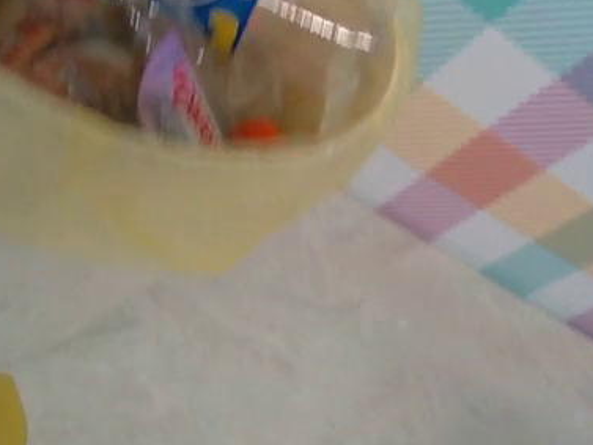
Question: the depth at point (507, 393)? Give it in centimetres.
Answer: ~69.7 cm

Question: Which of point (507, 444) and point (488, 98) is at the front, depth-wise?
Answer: point (488, 98)

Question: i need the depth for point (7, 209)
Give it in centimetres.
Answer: ~20.9 cm

